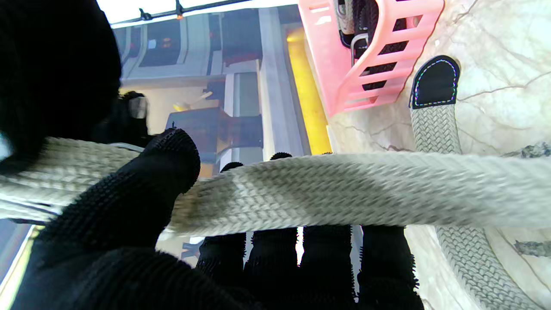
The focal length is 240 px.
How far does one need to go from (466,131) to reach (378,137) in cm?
16.0

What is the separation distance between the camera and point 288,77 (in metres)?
0.73

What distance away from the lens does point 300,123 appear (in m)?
0.63

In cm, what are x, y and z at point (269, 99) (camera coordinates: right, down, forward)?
(0.1, -18.2, 67.9)

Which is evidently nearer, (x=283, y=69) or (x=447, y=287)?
(x=447, y=287)

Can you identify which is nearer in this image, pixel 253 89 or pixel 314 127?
pixel 314 127

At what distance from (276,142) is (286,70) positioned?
0.29 m

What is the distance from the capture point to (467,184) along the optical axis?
9.0 cm

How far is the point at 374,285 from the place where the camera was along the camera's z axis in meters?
0.09

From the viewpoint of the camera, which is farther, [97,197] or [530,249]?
[530,249]

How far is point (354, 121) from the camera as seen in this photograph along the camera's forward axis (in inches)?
16.71

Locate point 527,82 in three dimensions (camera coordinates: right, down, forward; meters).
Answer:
(0.148, -0.046, 0.132)

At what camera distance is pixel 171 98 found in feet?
2.25

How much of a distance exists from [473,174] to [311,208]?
64 mm

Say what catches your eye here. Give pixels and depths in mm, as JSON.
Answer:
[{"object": "dark belt", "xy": [395, 48], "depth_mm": 209}, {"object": "woven beige belt", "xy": [345, 193], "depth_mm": 99}]

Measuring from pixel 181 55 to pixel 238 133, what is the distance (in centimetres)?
42.8

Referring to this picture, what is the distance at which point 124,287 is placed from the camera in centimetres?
4.4

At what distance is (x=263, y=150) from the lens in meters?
0.57
